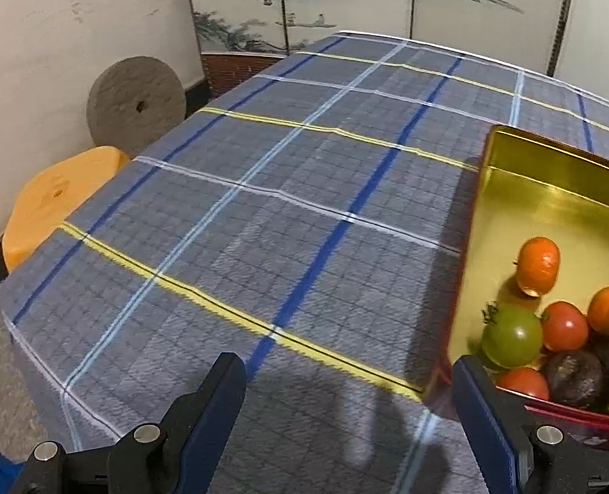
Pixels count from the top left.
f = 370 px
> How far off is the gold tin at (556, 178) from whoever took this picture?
About 0.277 m
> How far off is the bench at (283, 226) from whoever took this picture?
About 0.279 m
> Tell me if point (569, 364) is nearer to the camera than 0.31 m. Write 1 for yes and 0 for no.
1
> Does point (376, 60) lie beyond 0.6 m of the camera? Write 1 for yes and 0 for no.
0
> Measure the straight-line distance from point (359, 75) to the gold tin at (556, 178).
About 0.299 m
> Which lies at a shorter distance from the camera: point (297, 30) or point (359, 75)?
Point (359, 75)
